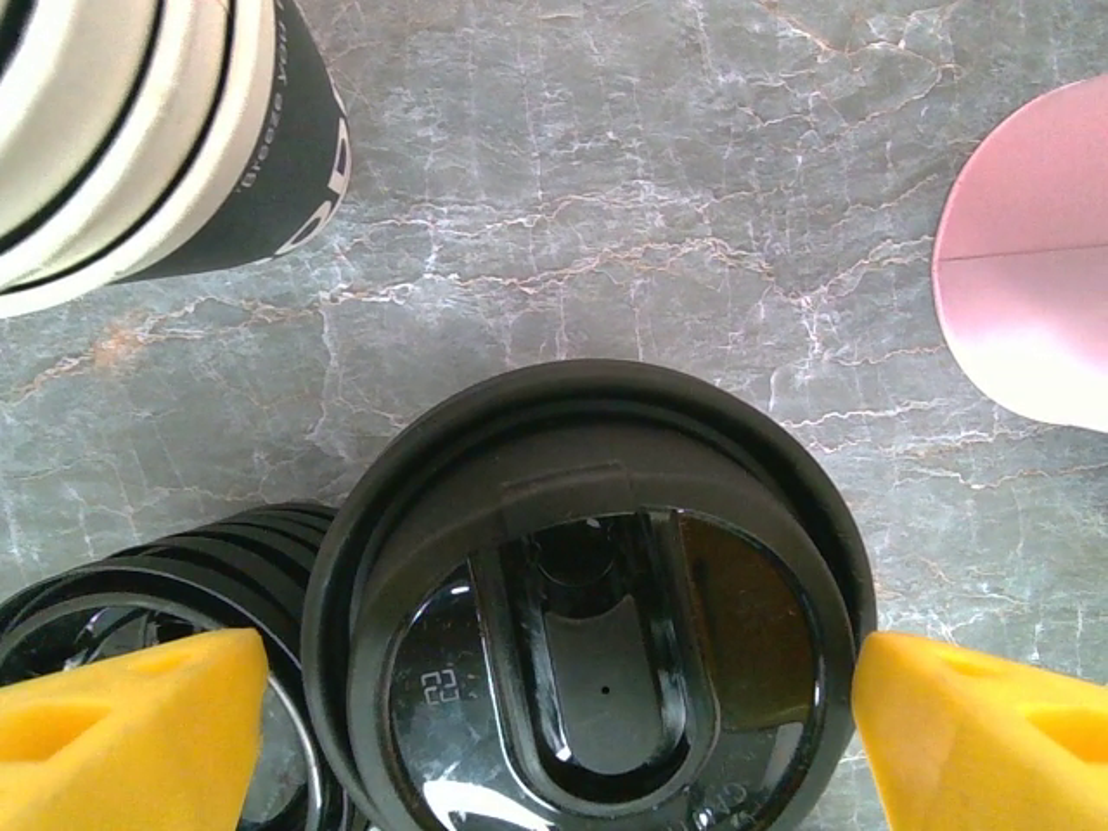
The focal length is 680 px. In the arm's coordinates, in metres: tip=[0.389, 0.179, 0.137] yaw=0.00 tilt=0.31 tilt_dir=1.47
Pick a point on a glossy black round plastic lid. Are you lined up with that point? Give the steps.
Glossy black round plastic lid: at (589, 606)
Where the gripper would land: (563, 664)
Offset right in the image ≈ 0.003 m
Offset up in the image ≈ 0.010 m
Image right, in the arm's axes = (cos(yaw), sin(yaw)) = (cos(0.00), sin(0.00)) = (1.000, 0.000)
Image up, in the arm's axes = (-sin(yaw), cos(yaw)) = (0.000, 1.000)
Move = offset right × image right + offset up × image up = 0.003 × (1.000, 0.000) + 0.010 × (0.000, 1.000) = (0.003, 0.010) m
Goal = tip + move = (0.389, 0.179) + (0.003, 0.010) = (0.392, 0.189) m
Distance to move = √(0.003² + 0.010²) = 0.010 m
Lined up (within 0.02 m)? 0.010 < 0.02, so yes
